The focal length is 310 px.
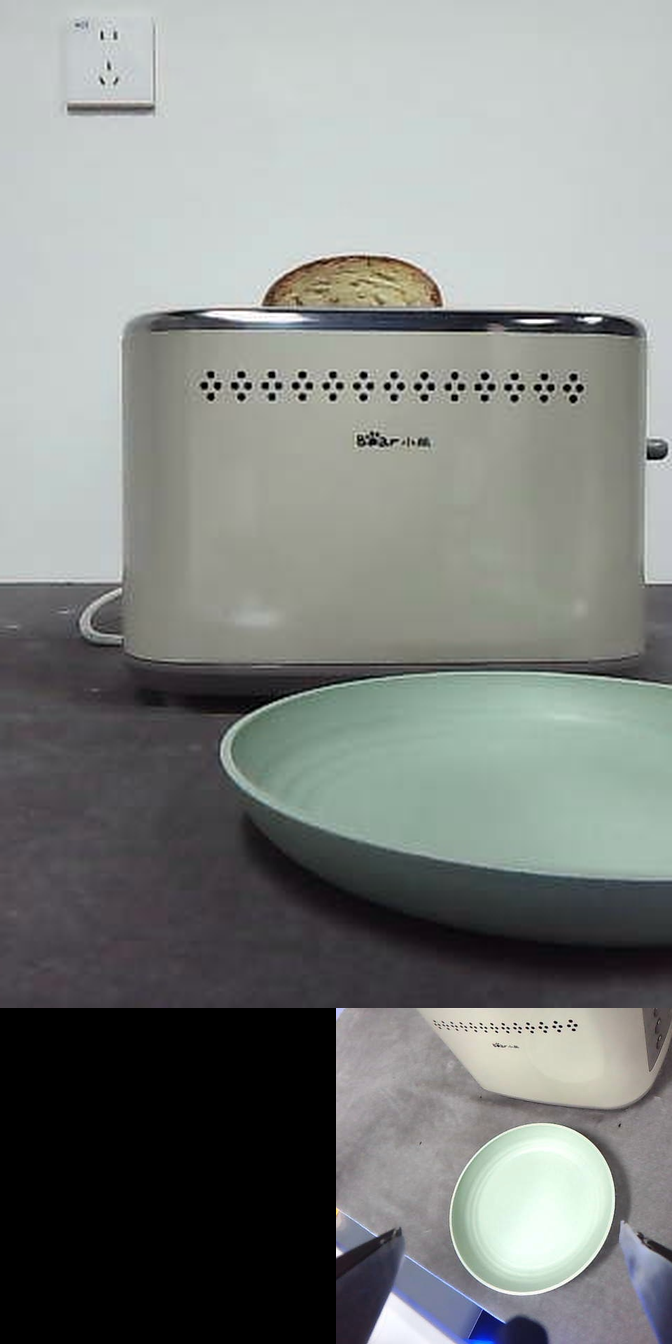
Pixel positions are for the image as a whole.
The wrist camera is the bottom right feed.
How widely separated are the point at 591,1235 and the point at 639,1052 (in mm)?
186

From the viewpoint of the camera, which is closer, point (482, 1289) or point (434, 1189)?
point (482, 1289)

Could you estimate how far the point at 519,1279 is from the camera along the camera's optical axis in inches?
13.54

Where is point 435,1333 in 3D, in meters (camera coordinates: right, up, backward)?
(-0.079, -0.183, -0.373)

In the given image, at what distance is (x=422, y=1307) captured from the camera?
403 millimetres

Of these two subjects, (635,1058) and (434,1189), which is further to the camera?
(434,1189)

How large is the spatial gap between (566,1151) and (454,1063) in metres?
0.281

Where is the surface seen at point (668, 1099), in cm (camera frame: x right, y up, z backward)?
(18.6, 8.7, -35.2)

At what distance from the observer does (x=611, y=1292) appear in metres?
0.308

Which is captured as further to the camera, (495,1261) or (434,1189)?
(434,1189)

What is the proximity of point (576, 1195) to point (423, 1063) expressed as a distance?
0.395 m

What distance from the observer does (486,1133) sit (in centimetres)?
45.3

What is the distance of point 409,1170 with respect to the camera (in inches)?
19.53

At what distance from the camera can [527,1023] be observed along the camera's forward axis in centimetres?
27.8

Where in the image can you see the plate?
(532, 1210)

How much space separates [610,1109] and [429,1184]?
0.269 m

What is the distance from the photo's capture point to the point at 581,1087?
1.110 ft

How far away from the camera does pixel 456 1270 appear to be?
0.394 meters
